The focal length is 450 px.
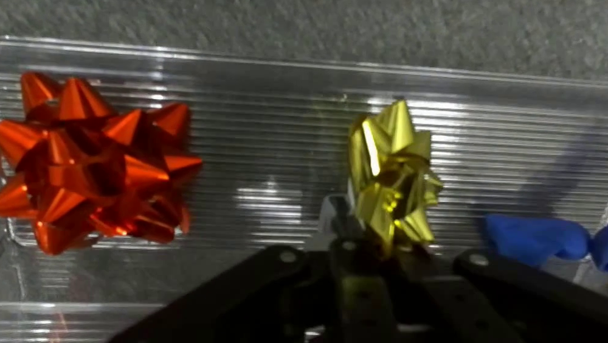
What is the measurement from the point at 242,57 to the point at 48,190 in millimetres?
79

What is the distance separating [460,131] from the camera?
0.590 ft

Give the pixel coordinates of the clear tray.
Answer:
(262, 110)

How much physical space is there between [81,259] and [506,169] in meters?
0.179

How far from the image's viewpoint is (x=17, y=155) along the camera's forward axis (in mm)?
133

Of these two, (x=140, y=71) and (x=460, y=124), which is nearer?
(x=140, y=71)

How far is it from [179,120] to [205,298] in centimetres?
7.1

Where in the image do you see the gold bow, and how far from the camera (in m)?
(393, 178), 0.136 m

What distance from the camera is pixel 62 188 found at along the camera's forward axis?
0.134m

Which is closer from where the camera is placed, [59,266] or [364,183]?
[364,183]

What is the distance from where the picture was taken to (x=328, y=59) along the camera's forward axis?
166mm

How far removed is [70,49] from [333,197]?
106mm

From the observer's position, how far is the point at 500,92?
0.584ft

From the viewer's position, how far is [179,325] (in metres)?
0.090

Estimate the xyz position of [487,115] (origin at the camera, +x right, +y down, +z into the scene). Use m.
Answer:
(0.071, -0.022, 0.180)

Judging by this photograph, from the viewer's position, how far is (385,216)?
135 millimetres

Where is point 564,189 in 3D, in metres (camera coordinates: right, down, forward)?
(0.110, 0.008, 0.196)

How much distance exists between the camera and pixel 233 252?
0.618 ft

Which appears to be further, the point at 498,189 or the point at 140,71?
the point at 498,189

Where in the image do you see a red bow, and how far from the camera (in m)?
(89,171), 0.134 m
